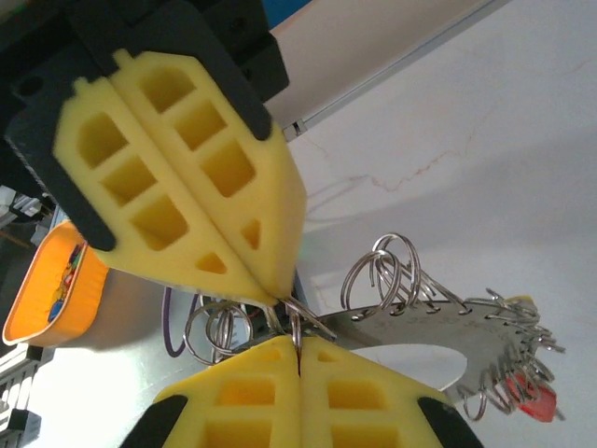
<question>how far away is the orange tray at column 50, row 280 from pixel column 418, row 144
(in cm)</question>
<answer>approx. 70.7cm</answer>
<question>What's farther from the viewpoint: the orange tray at column 50, row 280 or pixel column 232, row 91?</question>
<answer>the orange tray at column 50, row 280</answer>
<question>between pixel column 465, row 31 and pixel column 542, row 227 which is further from camera</question>
<answer>pixel column 465, row 31</answer>
<question>Checking: how far is pixel column 182, row 99 from my camera right now? (in cm)</question>
<answer>approx. 8.3cm</answer>
